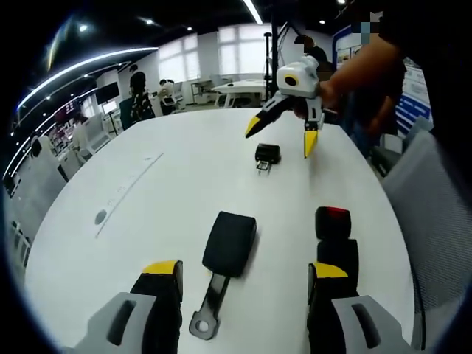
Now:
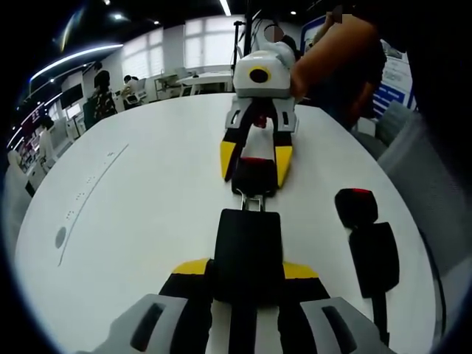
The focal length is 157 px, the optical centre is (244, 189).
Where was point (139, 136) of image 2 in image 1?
[173, 146]
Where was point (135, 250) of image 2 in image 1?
[162, 230]
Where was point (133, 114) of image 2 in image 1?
[170, 121]
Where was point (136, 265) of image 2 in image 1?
[161, 240]
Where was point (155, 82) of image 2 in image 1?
[191, 86]
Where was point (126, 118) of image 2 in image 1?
[163, 124]
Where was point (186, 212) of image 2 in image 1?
[202, 209]
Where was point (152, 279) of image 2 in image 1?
[170, 250]
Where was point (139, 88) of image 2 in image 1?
[175, 91]
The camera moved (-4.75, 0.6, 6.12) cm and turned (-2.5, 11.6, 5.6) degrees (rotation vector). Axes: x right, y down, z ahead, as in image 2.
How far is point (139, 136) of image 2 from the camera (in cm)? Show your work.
Same point in image 1: (173, 146)
Lens distortion: too large to triangulate
Estimated depth ~ 30.3 cm
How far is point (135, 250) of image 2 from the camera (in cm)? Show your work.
Same point in image 1: (162, 230)
Lens distortion: too large to triangulate
Estimated depth ~ 12.4 cm
